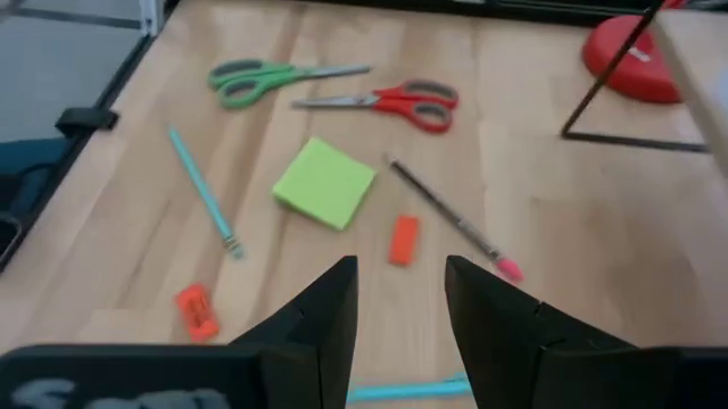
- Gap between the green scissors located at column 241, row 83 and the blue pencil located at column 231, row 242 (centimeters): 5.8 centimetres
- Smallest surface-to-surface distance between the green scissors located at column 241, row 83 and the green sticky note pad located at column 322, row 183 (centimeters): 9.5 centimetres
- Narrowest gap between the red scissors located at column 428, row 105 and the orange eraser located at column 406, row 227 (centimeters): 11.4 centimetres
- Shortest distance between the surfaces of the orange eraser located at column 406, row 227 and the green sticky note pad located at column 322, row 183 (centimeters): 3.9 centimetres
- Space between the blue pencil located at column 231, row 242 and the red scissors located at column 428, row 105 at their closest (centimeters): 12.6 centimetres
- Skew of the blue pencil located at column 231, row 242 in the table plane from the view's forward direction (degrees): 36 degrees
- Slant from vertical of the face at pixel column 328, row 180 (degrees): 79 degrees
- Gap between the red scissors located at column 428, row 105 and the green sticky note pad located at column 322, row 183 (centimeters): 6.4 centimetres
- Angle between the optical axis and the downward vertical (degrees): 31 degrees
